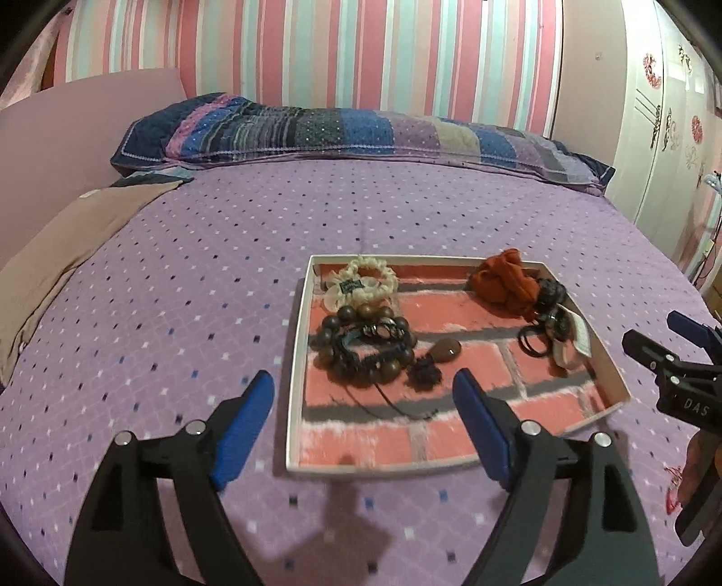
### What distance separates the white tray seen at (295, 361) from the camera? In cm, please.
21.2cm.

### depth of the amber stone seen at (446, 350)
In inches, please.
10.0in.

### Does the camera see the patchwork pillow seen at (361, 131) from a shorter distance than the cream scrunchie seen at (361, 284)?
No.

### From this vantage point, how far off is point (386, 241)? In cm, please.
41.8cm.

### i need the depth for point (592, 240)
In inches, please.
20.4in.

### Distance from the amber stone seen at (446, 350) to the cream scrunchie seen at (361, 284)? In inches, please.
4.7in.

